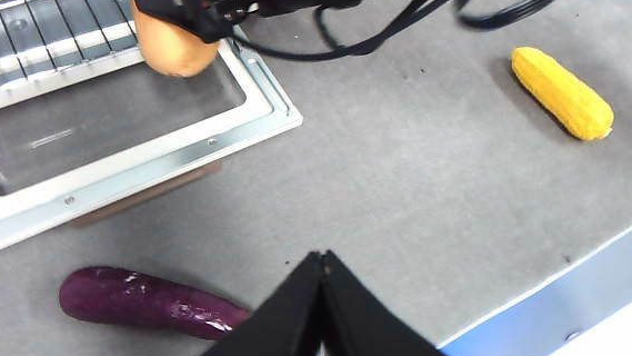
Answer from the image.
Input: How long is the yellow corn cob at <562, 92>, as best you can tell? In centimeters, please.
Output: approximately 13.3 centimeters
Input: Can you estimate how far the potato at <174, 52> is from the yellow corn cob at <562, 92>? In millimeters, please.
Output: approximately 405 millimeters
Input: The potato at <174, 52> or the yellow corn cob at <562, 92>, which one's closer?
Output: the potato
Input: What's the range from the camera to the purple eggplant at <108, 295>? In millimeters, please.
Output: approximately 384 millimeters
